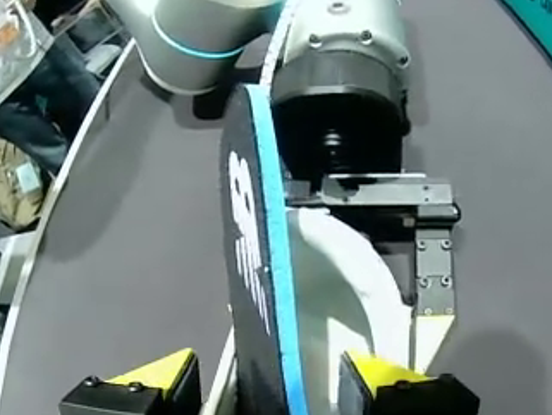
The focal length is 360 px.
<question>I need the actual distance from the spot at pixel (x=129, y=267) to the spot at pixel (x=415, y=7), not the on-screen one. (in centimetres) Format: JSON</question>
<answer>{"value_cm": 45.2}</answer>
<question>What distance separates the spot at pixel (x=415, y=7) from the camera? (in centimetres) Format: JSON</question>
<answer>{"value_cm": 39.7}</answer>
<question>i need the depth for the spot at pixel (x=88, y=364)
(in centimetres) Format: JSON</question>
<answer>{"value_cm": 27.1}</answer>
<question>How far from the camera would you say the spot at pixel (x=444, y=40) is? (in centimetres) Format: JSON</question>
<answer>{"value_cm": 34.3}</answer>
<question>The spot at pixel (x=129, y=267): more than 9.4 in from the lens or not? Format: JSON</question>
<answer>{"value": true}</answer>
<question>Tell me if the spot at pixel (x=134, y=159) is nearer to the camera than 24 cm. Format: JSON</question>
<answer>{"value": false}</answer>
